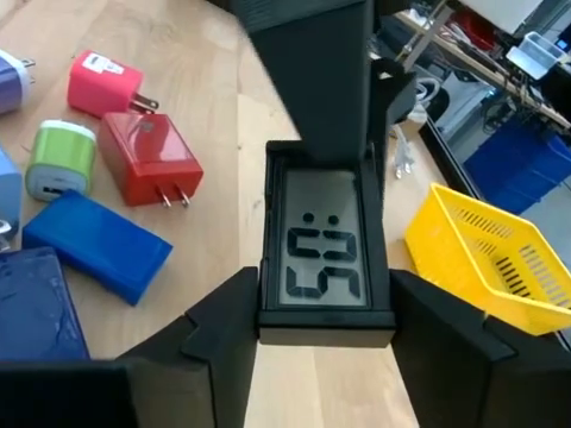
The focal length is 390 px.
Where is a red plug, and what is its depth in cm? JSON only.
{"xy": [150, 159], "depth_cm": 22.8}
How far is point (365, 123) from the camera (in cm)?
9.9
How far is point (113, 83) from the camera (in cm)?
25.1
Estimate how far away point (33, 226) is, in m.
0.177
